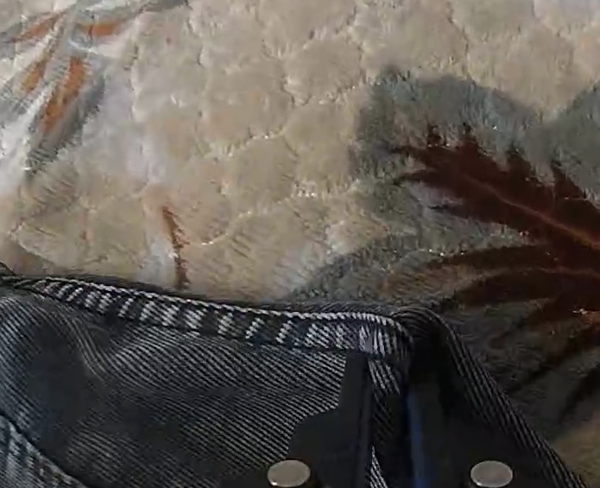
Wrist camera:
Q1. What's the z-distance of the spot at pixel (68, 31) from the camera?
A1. 25.4 cm.

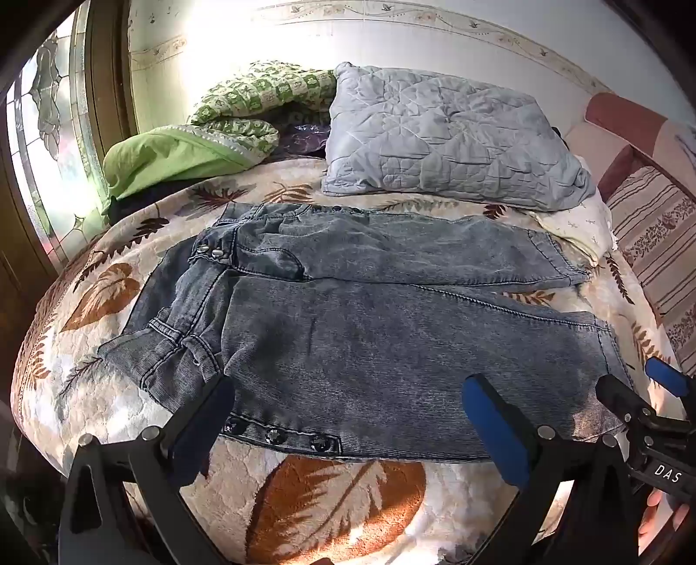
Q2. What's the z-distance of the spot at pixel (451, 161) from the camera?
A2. 44.4 cm.

